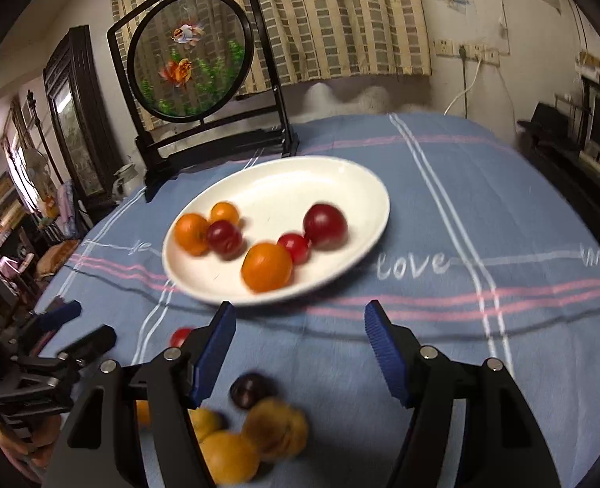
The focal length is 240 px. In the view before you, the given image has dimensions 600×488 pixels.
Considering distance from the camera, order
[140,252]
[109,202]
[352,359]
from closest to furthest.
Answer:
[352,359], [140,252], [109,202]

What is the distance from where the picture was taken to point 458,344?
131mm

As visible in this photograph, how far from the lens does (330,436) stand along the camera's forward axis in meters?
0.113

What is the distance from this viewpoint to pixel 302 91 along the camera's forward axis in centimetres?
91.8

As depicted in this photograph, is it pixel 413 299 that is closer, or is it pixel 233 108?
pixel 413 299

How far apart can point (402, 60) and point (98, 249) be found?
3.571 feet

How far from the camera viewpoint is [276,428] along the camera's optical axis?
0.323 feet

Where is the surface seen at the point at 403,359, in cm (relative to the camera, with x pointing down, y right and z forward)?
(4.0, 3.5, 7.1)

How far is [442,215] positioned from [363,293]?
12.9 cm

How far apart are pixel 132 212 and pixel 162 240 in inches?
8.36

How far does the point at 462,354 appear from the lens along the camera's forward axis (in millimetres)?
125

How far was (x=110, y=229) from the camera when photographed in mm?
398

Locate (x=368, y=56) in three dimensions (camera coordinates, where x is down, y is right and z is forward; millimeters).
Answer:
(-677, 248, 660)

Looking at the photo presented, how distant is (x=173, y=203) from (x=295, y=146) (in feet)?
0.836

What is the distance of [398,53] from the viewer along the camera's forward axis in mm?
643

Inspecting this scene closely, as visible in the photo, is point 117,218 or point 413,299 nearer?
point 413,299

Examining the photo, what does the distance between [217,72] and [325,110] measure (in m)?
0.719

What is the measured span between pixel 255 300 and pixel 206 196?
8.65 inches

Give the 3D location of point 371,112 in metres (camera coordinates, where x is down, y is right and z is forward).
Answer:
(-0.583, 0.314, 0.927)

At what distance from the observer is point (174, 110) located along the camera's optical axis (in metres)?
0.411

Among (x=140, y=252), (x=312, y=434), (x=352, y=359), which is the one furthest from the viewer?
(x=140, y=252)

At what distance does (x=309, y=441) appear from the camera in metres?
0.113

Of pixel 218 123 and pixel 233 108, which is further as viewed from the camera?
pixel 233 108
